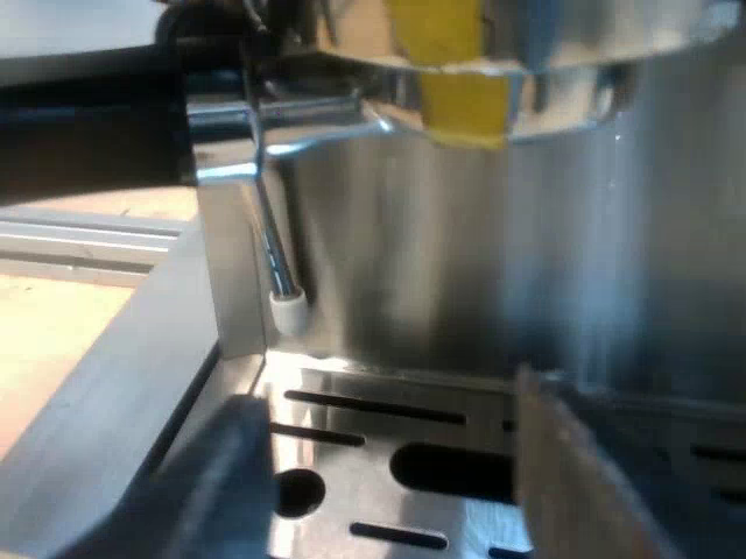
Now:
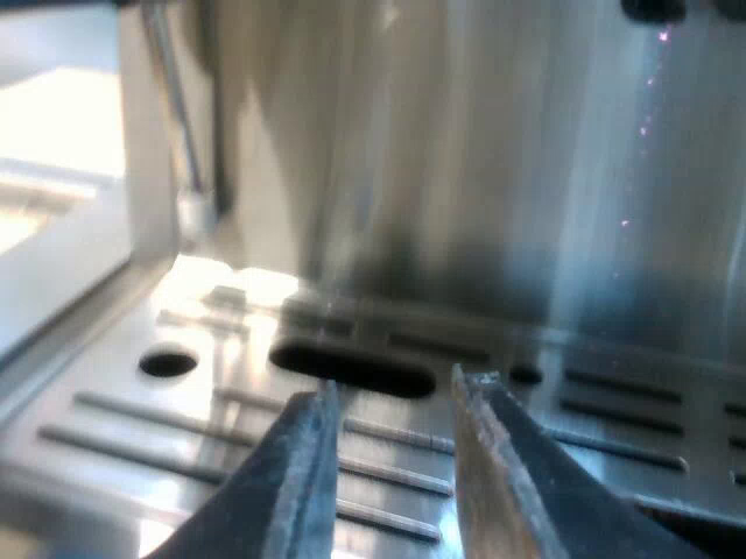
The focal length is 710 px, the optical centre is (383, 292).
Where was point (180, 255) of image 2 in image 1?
[268, 352]
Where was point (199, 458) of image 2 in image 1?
out of view
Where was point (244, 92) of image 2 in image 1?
[334, 202]
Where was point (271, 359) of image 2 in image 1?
[395, 475]
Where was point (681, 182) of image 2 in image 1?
out of view
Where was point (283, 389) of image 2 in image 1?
[420, 516]
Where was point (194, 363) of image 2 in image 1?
[321, 491]
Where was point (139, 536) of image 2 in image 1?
out of view
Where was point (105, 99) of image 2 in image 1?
hidden
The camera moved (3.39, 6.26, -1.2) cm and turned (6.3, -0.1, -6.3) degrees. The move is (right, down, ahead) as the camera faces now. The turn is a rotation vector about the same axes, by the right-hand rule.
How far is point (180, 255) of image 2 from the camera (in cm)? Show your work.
Same point in image 1: (268, 352)
Lens distortion: small
With the camera's turn undone = (268, 352) rotated by (-6.3, 0.1, 6.3) degrees = (257, 418)
Shift in y = 418 - 255 = 163 px
Pixels from centre = 418 - 292 = 126 px
Depth = (focal length × move down - pixels from centre × move ahead) / shift = (710 × 6.26 - 126 × (-1.2)) / 163 = (4444.6 - (-151.2)) / 163 = 4595.8 / 163 = 28.2 cm
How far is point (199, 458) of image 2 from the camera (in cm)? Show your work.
Same point in image 1: out of view, so can't triangulate
Estimated depth ≈ 19.5 cm
